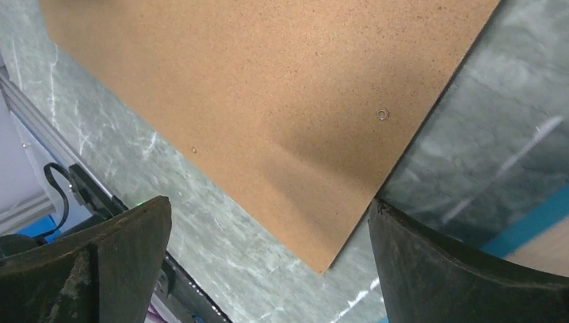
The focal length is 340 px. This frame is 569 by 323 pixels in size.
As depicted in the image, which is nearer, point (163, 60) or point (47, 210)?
point (163, 60)

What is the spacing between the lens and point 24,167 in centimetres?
61.3

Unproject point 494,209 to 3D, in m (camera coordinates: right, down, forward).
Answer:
(0.073, 0.017, 0.120)

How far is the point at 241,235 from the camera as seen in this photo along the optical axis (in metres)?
0.246

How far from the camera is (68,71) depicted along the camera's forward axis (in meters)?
0.315

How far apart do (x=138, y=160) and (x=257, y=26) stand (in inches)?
8.12

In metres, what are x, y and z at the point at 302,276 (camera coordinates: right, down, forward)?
(0.011, 0.073, 0.219)

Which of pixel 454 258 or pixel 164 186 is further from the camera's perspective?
pixel 164 186

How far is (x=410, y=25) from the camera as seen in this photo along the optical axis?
108 mm

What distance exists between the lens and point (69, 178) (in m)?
0.441

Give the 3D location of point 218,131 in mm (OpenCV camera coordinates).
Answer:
(-39, -18, 201)

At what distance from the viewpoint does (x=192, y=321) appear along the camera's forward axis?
15.94 inches

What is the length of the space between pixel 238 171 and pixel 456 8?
142 mm

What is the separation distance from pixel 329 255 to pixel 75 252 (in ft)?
0.436

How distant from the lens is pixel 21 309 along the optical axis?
64mm

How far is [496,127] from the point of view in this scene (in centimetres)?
10.8

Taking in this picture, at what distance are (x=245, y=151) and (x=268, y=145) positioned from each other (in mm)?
20

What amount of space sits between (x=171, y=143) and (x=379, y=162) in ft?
0.532

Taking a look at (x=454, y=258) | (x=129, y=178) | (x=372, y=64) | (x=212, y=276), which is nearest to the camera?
(x=454, y=258)

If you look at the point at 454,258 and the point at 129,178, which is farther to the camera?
the point at 129,178

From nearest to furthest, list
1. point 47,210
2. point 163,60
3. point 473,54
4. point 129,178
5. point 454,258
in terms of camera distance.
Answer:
point 454,258 < point 473,54 < point 163,60 < point 129,178 < point 47,210

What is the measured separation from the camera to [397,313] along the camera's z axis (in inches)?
4.35

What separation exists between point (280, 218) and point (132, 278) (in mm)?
102
